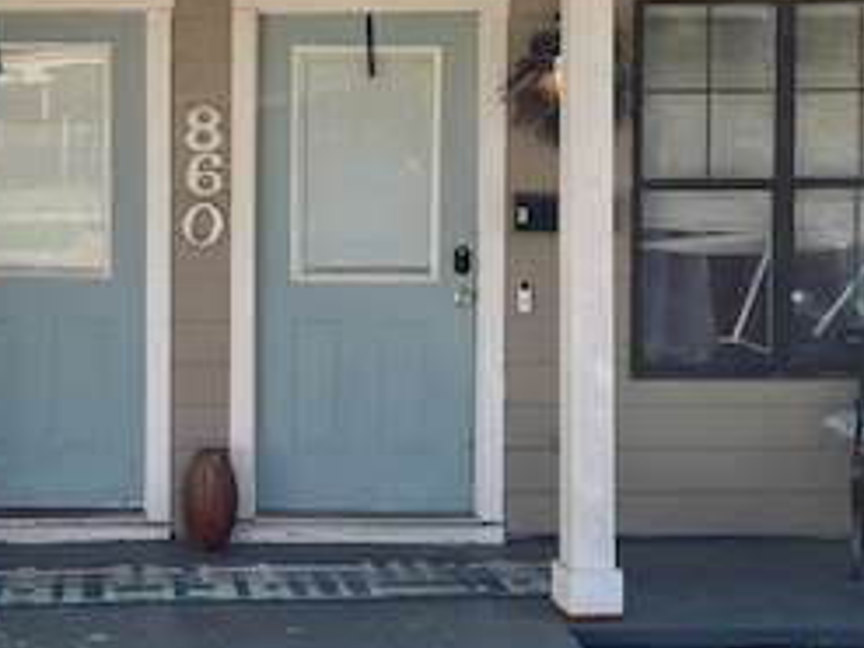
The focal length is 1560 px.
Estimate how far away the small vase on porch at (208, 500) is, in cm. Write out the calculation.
Opposite edges: (208, 446), (208, 554)
Actual span ≈ 34.1 cm
Span in the image = 554 - 446 = 108 px
Depth = focal length · actual span / span in the image = 1560 · 34.1 / 108 = 492.6 cm
